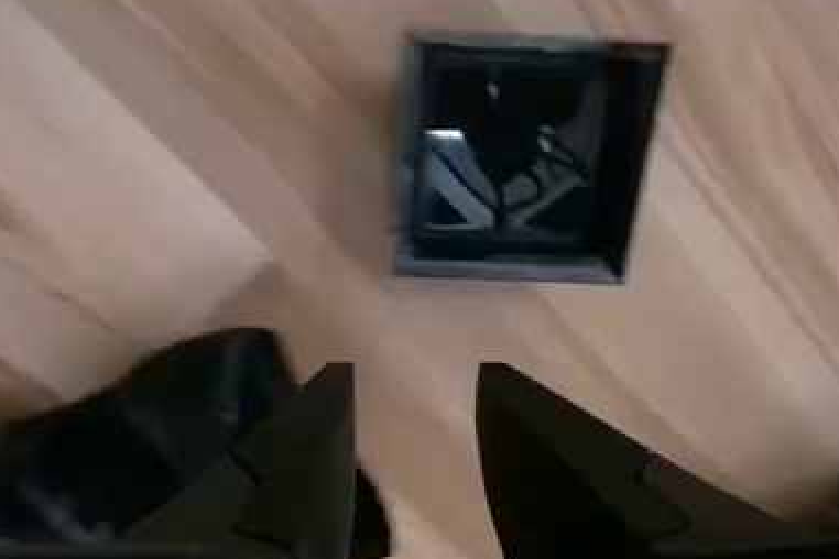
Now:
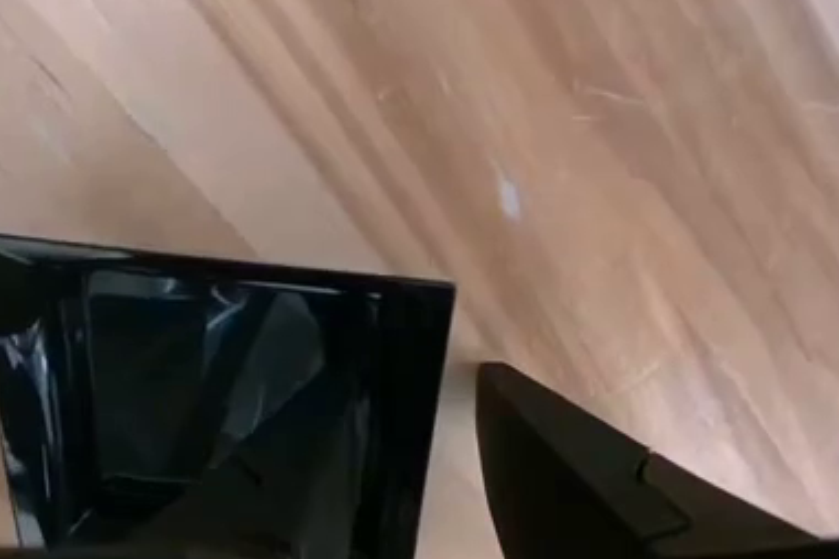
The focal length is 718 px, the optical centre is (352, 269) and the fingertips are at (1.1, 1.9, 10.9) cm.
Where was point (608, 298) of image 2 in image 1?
[731, 60]
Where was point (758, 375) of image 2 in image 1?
[820, 105]
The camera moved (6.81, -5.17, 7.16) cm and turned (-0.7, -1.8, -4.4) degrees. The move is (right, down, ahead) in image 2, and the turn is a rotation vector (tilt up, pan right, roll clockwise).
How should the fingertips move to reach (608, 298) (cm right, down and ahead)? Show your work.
In image 1: (731, 60)
Lens distortion: small
Without the rotation = (731, 60) rotated by (0.7, 1.8, 4.4) degrees = (777, 78)
Disparity in y = 78 - 298 = -220 px
Pixels from centre = 78 - 269 = -191 px
Depth = (focal length × move down - pixels from centre × move ahead) / disparity = (718 × (-5.17) - (-191) × 7.16) / (-220) = (-3712.06 - (-1367.56)) / (-220) = -2344.5 / (-220) = 10.7 cm
Right of the camera = (x - centre x) × depth / focal length = (608 - 352) × 10.7 / 718 = 3.8 cm
Down from the camera = (y - centre y) × depth / focal length = (298 - 269) × 10.7 / 718 = 0.4 cm
Offset = (right, down, depth) - fingertips = (3.8, 0.4, 10.7) - (1.1, 1.9, 10.9) = (2.7, -1.5, -0.2) cm
If I closed now, would that point be between the fingertips? maybe
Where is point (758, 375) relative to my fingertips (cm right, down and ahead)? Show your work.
In image 1: (820, 105)
Lens distortion: small
Without the rotation = (820, 105) rotated by (0.7, 1.8, 4.4) degrees = (866, 130)
Disparity in y = 130 - 375 = -245 px
Pixels from centre = 130 - 269 = -139 px
Depth = (focal length × move down - pixels from centre × move ahead) / disparity = (718 × (-5.17) - (-139) × 7.16) / (-245) = (-3712.06 - (-995.24)) / (-245) = -2716.82 / (-245) = 11.1 cm
Right of the camera = (x - centre x) × depth / focal length = (758 - 352) × 11.1 / 718 = 6.3 cm
Down from the camera = (y - centre y) × depth / focal length = (375 - 269) × 11.1 / 718 = 1.6 cm
Offset = (right, down, depth) - fingertips = (6.3, 1.6, 11.1) - (1.1, 1.9, 10.9) = (5.2, -0.3, 0.2) cm
If I closed now, would that point be between the fingertips? no
